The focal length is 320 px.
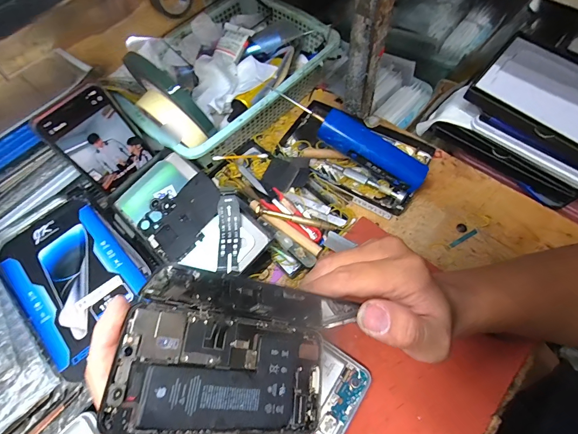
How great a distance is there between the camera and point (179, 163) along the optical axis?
0.382 m

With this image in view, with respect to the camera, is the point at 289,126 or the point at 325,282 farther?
the point at 289,126

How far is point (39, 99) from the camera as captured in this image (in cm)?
31.0

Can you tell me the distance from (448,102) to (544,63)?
3.99 inches

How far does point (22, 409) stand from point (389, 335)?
26.8 cm

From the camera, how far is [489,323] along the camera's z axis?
258mm

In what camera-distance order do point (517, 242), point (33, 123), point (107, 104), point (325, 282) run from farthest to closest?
point (517, 242) → point (107, 104) → point (33, 123) → point (325, 282)

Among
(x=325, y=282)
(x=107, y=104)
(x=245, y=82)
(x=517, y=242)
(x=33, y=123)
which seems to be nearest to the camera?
(x=325, y=282)

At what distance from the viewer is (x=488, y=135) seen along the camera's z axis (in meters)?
0.396

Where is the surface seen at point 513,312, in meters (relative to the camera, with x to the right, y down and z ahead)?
(0.176, 0.075, 0.258)

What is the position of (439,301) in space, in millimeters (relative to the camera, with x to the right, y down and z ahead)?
(100, 56, 218)

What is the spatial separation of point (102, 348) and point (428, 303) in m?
0.198

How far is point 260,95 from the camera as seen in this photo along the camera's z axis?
0.406 m

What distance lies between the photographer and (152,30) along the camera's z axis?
16.66 inches

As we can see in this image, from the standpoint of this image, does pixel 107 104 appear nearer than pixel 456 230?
Yes

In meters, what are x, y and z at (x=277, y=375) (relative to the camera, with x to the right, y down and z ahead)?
(-0.008, 0.110, 0.224)

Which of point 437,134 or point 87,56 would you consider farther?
point 437,134

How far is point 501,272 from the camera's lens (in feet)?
0.920

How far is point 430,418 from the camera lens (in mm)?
290

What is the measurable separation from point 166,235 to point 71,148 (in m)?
0.127

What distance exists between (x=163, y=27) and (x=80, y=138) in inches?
8.16

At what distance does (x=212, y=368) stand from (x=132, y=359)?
4.8 centimetres

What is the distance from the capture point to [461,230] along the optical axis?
37.4 centimetres
